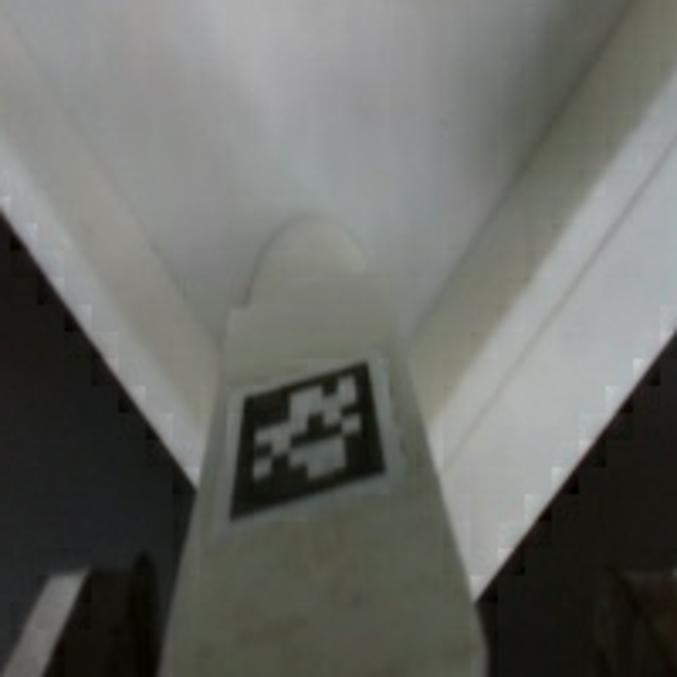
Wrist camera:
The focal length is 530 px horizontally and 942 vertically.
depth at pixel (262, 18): 11.9 centimeters
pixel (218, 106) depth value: 12.2 centimeters
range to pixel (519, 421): 11.7 centimeters
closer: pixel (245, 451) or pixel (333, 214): pixel (245, 451)
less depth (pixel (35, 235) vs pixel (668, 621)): pixel (668, 621)
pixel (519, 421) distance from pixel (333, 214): 5.1 centimeters
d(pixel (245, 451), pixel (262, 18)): 6.7 centimeters
